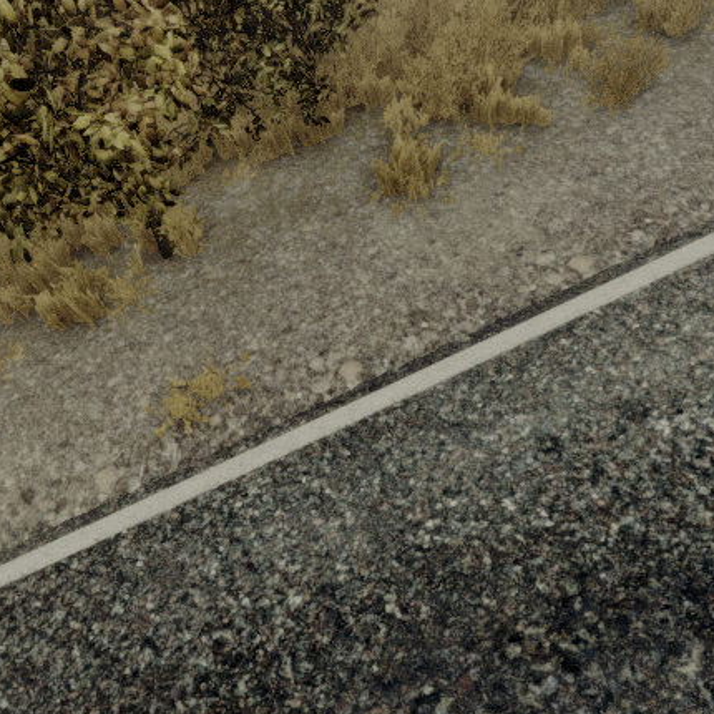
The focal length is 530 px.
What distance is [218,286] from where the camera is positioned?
481 centimetres

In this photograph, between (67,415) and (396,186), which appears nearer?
(67,415)

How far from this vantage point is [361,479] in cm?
332

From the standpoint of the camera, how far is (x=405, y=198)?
5219 millimetres

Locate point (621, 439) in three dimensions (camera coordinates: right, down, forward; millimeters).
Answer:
(1550, 511, 3290)

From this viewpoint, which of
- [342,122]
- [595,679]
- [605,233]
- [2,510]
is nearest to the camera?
[595,679]

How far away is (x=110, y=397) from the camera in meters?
4.17

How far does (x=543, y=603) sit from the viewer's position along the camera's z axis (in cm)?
273

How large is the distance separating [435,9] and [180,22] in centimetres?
461

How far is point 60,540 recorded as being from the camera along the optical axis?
328 centimetres

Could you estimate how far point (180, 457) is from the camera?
3.73 metres

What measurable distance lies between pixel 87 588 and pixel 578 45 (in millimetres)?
6603

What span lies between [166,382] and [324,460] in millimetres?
1615

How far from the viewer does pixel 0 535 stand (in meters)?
3.47

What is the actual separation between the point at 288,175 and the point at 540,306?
297cm

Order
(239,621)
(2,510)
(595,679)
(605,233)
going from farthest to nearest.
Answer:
(605,233)
(2,510)
(239,621)
(595,679)

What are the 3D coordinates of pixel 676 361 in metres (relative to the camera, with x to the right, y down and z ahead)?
(1.99, 0.06, 3.60)

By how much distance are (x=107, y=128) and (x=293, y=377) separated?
2.20 meters

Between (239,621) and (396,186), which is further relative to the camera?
(396,186)

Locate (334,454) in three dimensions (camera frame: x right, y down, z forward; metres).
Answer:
(-0.16, 0.66, 3.46)

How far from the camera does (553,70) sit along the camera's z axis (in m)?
6.13

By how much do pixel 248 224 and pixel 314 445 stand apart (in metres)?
2.68

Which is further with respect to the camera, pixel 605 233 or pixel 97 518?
pixel 605 233
